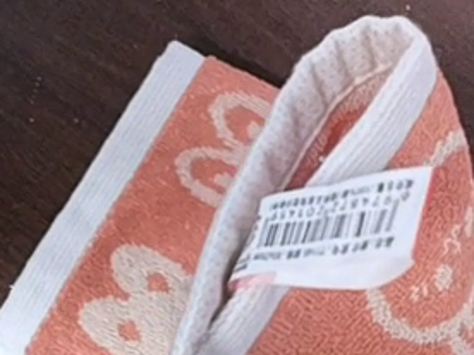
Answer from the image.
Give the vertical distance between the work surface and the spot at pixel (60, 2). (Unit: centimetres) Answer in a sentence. The spot at pixel (60, 2) is 0.0 centimeters above the work surface.
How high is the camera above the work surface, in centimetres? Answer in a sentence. The camera is 19.6 centimeters above the work surface.
